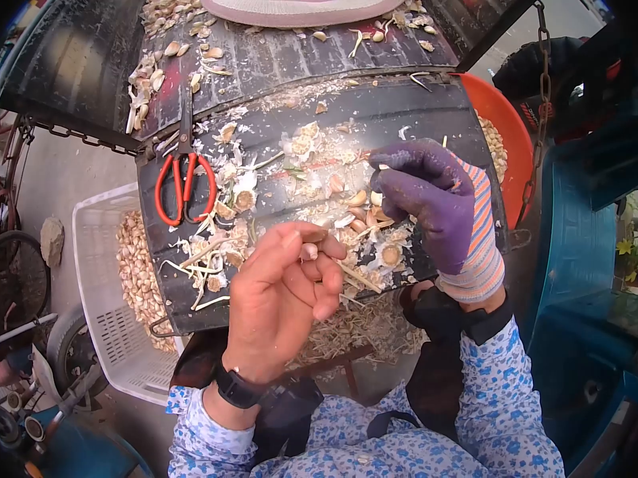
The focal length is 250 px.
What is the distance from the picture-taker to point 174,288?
0.31m

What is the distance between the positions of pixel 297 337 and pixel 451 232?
14.3 cm

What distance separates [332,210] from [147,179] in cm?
28.3

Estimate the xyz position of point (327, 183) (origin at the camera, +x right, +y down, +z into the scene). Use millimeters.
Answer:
(10, -67, 292)

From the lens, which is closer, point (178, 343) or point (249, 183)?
point (249, 183)

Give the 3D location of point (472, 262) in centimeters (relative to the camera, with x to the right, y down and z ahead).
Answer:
(10.8, 1.6, 14.7)

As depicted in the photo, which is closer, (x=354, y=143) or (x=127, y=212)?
(x=354, y=143)

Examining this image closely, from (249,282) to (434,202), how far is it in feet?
0.45

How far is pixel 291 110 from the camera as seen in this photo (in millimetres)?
288

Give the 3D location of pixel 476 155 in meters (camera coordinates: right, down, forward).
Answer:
(0.231, -0.123, 0.289)

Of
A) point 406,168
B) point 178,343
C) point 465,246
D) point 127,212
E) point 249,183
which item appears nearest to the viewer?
point 465,246

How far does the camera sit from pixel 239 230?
0.29 m

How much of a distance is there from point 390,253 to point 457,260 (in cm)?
13.8

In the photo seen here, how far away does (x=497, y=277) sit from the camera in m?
0.15

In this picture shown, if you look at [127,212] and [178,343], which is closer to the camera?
[178,343]

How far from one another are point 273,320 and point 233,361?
5.3 centimetres

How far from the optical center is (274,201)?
0.965ft

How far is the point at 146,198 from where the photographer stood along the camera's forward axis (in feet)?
0.98

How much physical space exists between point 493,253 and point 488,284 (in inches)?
0.95

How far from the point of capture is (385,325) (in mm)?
699

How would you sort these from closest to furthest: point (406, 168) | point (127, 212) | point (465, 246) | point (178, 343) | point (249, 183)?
point (465, 246), point (406, 168), point (249, 183), point (178, 343), point (127, 212)

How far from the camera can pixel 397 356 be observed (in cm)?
70.8

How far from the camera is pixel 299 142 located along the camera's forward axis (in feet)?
0.93
